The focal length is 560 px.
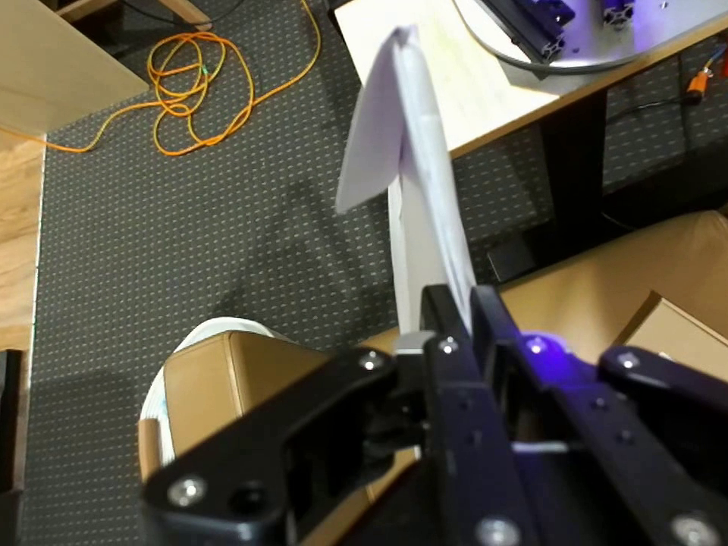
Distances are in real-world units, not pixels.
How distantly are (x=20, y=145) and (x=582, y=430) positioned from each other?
2.219m

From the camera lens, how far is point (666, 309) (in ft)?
2.112

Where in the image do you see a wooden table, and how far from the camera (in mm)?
[493, 95], 533 mm

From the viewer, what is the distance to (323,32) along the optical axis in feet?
5.051

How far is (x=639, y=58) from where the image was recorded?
491mm

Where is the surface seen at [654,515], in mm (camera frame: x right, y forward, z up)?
(38, 73, -32)

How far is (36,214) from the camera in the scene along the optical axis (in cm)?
178.5

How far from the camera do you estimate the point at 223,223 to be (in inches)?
59.31

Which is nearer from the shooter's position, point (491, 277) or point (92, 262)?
point (491, 277)

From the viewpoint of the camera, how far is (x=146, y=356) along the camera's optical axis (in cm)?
149.3

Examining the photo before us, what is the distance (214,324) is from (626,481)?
1099 millimetres

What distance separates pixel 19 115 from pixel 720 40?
192.4cm

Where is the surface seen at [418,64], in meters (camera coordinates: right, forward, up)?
(0.018, 0.185, 0.069)

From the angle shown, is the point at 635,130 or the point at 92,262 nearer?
the point at 635,130

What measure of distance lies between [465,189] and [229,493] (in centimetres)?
124.4

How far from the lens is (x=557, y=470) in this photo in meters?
0.093

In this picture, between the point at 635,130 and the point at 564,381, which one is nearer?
the point at 564,381

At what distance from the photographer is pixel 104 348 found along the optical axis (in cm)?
155.1
